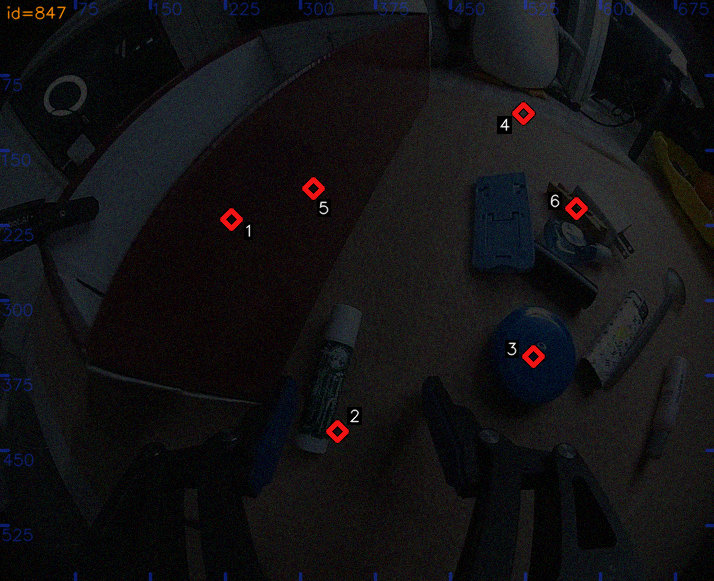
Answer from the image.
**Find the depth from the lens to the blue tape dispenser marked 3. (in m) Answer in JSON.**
{"estimate_m": 0.110}

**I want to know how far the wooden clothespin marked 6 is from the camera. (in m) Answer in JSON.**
{"estimate_m": 0.132}

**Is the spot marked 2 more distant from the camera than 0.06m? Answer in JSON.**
{"estimate": true}

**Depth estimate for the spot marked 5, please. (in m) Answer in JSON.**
{"estimate_m": 0.103}

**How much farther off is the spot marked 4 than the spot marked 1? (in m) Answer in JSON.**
{"estimate_m": 0.135}

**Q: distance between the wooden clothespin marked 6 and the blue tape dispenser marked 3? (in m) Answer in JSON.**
{"estimate_m": 0.113}

